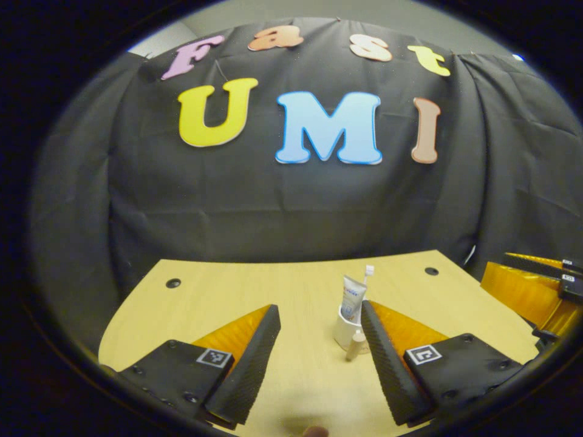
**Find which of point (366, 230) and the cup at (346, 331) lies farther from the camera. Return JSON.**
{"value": "point (366, 230)"}

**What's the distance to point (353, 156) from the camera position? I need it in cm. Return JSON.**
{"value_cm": 56.1}

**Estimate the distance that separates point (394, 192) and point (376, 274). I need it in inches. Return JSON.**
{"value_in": 13.3}

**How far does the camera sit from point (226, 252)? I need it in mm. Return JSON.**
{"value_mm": 715}

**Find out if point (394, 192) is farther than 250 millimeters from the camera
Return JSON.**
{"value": true}

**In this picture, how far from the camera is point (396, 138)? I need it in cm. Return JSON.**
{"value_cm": 52.9}

